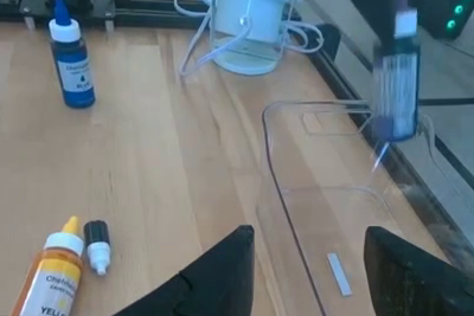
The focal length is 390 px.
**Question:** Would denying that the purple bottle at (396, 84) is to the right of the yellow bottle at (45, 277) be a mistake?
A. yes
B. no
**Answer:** A

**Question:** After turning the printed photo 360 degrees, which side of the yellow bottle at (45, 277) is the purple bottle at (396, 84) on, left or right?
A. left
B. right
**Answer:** B

